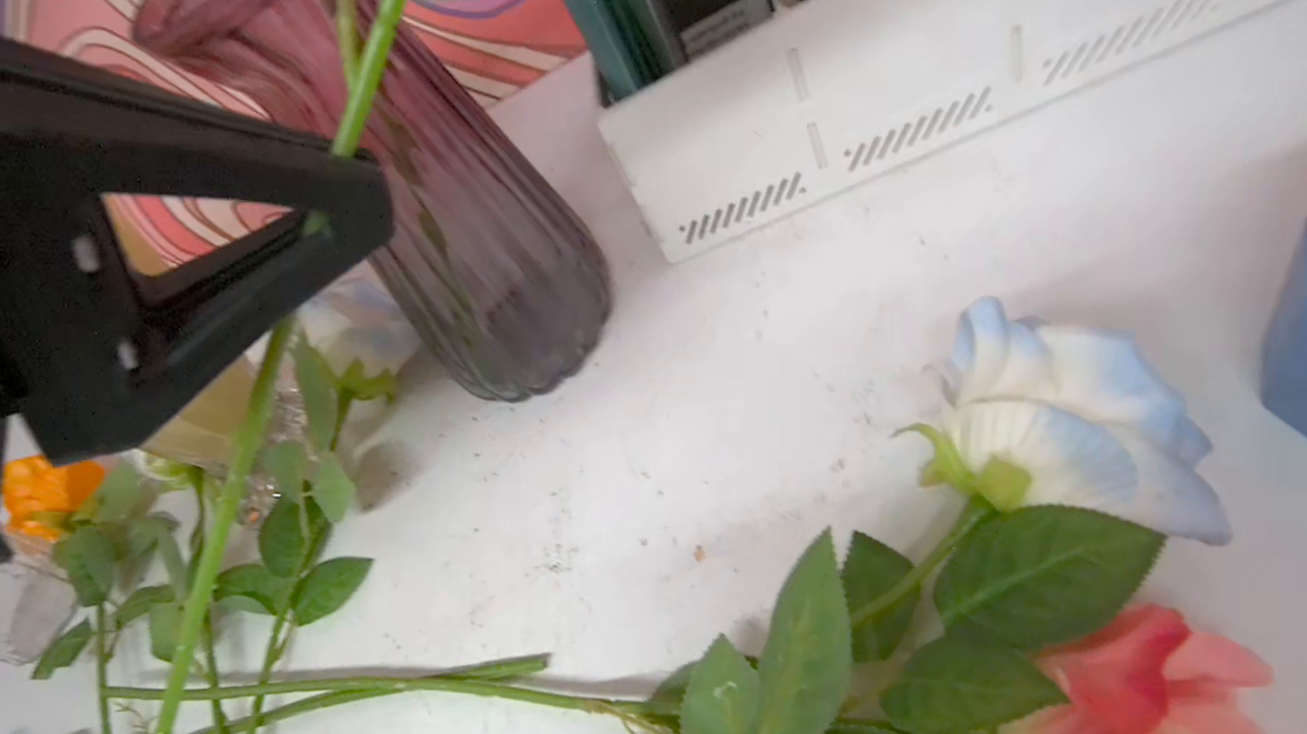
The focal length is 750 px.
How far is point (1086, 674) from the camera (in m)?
0.189
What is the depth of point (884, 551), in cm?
27.1
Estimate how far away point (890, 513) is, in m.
0.280
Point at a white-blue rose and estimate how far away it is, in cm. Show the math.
Location: (1061, 434)
Opposite edges: (1069, 505), (1118, 333)
Apparent span = √((1118 - 1069)² + (505 - 333)²) = 179 px
Physical span ≈ 4.9 cm
Depth = focal length × physical span / apparent span = 750 × 4.9 / 179 = 20.5 cm
